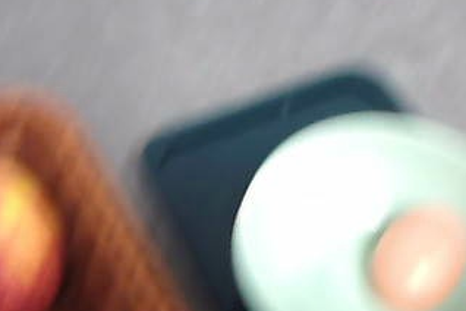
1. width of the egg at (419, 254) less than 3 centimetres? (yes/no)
no
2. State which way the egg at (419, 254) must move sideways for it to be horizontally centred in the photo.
left
